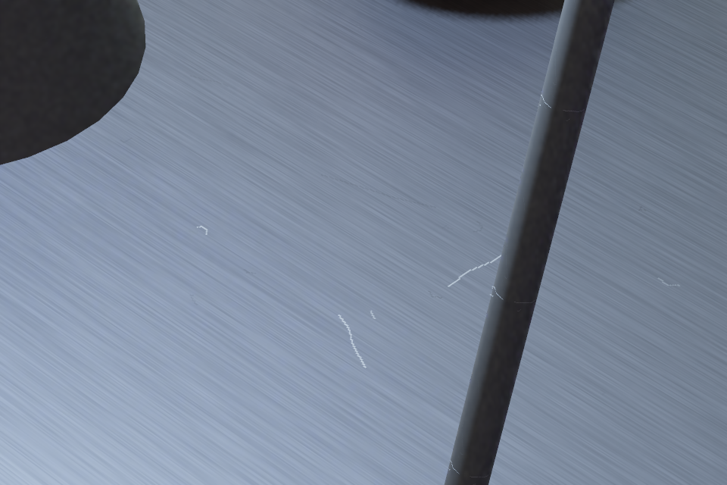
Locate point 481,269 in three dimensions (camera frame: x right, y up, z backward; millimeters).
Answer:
(41, -9, -1011)

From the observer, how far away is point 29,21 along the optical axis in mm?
639

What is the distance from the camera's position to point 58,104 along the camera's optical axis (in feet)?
2.123

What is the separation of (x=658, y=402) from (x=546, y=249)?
21.6cm

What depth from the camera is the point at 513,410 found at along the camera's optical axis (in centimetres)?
95.5

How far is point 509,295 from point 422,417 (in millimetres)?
202

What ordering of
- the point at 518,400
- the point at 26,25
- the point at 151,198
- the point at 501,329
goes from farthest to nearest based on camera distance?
the point at 151,198 > the point at 518,400 > the point at 501,329 > the point at 26,25

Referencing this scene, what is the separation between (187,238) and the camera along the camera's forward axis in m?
1.032

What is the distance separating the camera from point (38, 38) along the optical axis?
641mm

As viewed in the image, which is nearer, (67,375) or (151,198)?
(67,375)

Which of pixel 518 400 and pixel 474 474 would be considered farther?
pixel 518 400

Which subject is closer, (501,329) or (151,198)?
(501,329)

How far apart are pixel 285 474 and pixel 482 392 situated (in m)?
0.171

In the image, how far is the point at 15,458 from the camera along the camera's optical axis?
0.947 metres

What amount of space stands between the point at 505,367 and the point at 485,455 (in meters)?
0.031

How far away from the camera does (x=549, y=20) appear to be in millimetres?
1126

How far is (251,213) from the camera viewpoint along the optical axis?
1.041 meters

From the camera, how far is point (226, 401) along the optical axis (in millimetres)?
964

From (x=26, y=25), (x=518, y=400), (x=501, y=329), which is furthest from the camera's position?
(x=518, y=400)

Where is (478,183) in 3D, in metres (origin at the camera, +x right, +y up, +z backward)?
(0.041, 0.021, -1.049)

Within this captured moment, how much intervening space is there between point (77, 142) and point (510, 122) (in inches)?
6.27

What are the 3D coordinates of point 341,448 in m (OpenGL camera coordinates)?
(-0.007, -0.066, -0.944)
